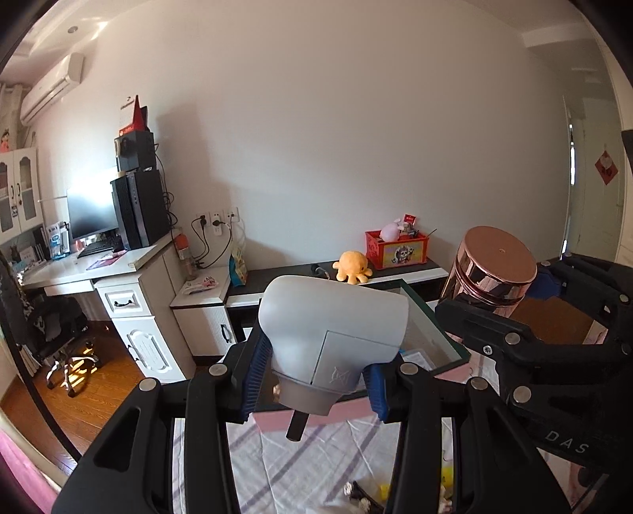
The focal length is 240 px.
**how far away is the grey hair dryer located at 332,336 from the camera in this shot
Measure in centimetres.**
8.0cm

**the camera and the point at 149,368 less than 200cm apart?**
Yes

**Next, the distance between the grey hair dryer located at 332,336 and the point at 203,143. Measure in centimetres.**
141.6cm

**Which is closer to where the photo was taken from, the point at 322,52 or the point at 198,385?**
The point at 198,385

